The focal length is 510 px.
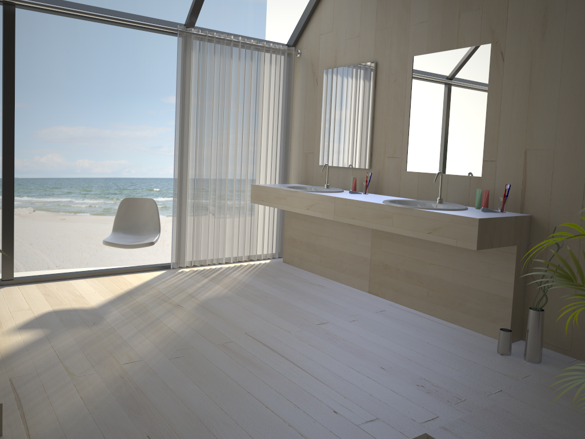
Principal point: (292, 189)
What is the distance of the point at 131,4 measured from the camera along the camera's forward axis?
13705mm

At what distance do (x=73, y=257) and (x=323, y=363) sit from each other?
12.6 meters

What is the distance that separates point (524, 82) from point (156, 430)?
2.75 meters

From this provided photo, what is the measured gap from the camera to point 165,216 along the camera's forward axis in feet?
47.6

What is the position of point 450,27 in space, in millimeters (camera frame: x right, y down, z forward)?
(1101, -1124, 3524)

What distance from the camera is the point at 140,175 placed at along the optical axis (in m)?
14.2

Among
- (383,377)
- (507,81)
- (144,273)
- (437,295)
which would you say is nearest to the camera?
(383,377)

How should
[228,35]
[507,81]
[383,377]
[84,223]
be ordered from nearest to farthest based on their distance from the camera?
[383,377], [507,81], [228,35], [84,223]

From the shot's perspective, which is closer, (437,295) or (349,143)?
(437,295)

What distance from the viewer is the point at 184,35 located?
14.0ft

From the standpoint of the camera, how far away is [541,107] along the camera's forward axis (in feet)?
9.84

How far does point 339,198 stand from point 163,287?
1.52 meters

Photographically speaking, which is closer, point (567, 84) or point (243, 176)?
point (567, 84)

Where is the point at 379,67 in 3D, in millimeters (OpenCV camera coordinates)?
(699, -985, 4087)

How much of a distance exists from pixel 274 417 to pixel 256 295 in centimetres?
176

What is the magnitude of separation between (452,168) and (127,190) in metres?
12.0

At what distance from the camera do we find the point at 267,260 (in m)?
5.02

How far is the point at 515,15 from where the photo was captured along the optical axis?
313 centimetres

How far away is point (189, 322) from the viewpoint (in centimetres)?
316

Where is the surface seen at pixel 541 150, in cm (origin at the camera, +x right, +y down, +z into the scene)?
(148, -23, 300)

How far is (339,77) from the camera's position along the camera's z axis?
4452mm

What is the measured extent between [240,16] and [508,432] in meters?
14.2

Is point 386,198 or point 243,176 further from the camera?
point 243,176
